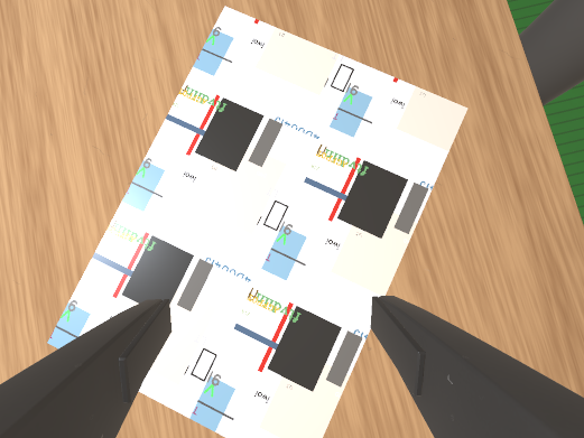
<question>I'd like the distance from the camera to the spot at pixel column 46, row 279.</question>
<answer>23.5 cm</answer>
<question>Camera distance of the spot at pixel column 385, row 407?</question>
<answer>22.7 cm</answer>
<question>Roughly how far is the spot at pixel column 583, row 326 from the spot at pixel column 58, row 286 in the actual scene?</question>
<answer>38.3 cm</answer>
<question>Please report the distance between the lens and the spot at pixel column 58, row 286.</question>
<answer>23.4 cm</answer>
